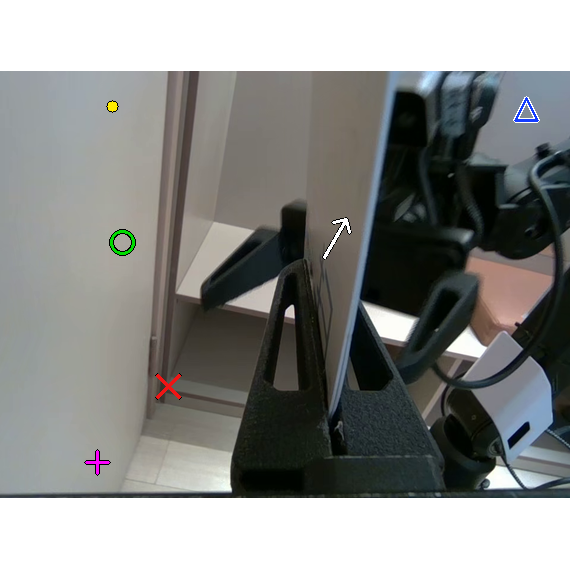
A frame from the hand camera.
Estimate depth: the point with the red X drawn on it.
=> 43.1 inches
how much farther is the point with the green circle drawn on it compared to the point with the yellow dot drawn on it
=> 4.5 inches
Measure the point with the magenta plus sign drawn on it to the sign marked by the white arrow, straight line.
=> 29.6 inches
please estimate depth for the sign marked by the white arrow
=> 3.1 inches
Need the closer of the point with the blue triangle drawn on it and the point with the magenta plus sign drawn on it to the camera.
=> the point with the magenta plus sign drawn on it
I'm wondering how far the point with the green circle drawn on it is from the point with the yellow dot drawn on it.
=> 7.8 inches
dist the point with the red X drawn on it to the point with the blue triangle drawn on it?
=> 53.3 inches
